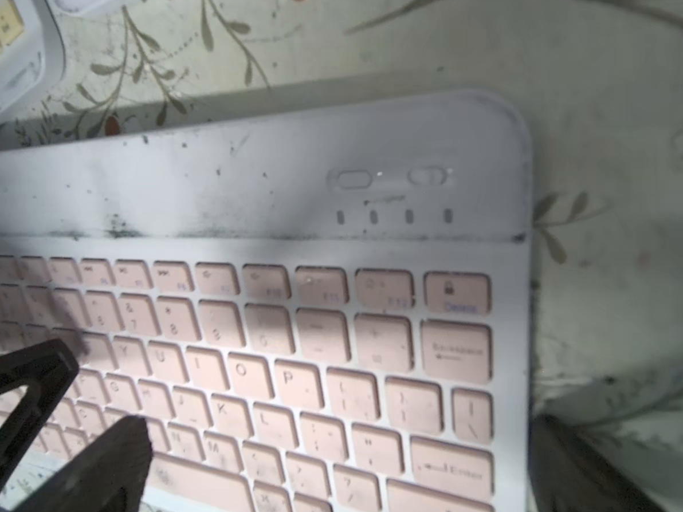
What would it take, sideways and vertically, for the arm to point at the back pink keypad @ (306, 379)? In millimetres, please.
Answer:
Slide 10 mm left and 4 mm up.
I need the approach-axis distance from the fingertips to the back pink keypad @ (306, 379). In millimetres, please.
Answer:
I'd say 14 mm.
